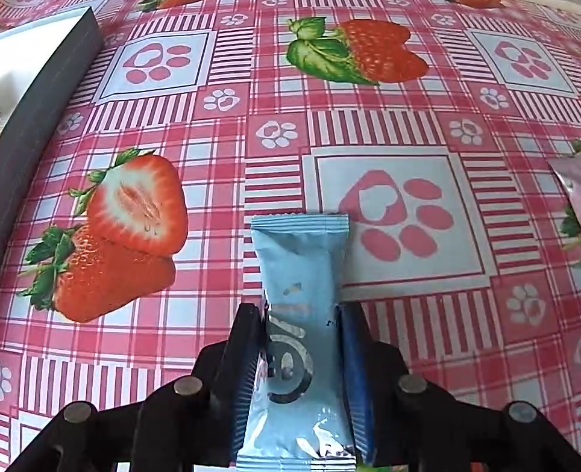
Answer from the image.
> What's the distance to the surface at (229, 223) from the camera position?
~14.9 centimetres.
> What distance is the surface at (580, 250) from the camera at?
~13.5 centimetres.
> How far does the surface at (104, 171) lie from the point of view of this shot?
~16.6 centimetres.
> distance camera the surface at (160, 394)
~7.1 centimetres.
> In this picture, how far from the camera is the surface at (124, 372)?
~12.0 centimetres.
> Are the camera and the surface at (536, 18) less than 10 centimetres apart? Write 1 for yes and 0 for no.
0
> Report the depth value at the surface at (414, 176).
~15.7 centimetres.
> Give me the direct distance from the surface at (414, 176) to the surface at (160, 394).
~13.4 centimetres.
